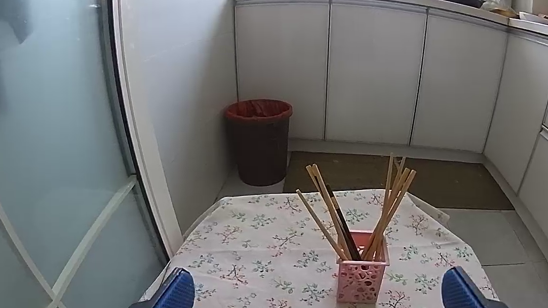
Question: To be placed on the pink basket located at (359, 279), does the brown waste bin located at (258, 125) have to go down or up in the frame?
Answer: down

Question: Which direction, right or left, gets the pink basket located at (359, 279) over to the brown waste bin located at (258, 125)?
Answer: left

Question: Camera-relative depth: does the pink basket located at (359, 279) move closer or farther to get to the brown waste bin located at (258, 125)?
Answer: farther

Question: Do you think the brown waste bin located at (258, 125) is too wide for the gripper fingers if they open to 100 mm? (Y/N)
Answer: Y

